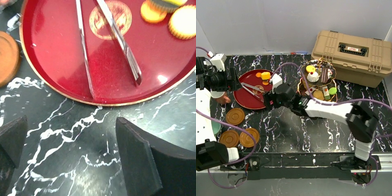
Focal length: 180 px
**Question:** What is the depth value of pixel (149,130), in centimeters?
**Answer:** The camera is 26.3cm from pixel (149,130).

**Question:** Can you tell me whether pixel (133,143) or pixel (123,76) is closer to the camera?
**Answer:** Going with pixel (133,143).

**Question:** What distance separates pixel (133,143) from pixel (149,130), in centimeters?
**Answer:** ~16.8cm

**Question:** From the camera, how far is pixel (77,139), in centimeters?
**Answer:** It's about 26.8cm away.

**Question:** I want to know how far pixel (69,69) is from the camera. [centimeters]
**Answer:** I'd say 28.9cm.

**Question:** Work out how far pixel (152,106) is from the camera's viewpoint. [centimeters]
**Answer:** The depth is 27.0cm.

